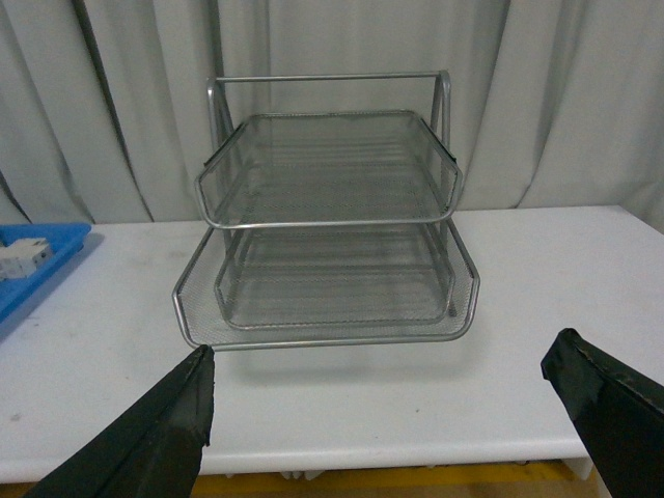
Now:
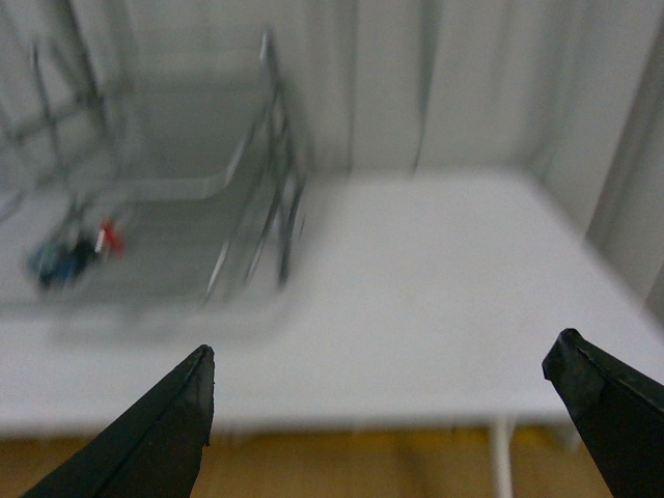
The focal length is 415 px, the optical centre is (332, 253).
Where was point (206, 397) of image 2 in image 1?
on the gripper
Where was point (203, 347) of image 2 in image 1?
on the gripper
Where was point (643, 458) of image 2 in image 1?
on the gripper
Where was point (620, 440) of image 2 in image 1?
on the gripper
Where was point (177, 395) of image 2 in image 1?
on the gripper
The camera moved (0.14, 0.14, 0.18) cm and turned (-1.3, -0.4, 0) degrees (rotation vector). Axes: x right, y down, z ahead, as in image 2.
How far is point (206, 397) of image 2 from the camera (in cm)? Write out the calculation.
In image 1: it moves with the camera, so can't triangulate
Depth by eye: about 9.4 cm
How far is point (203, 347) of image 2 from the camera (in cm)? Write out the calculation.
In image 1: it moves with the camera, so can't triangulate
Depth by eye: about 10.0 cm
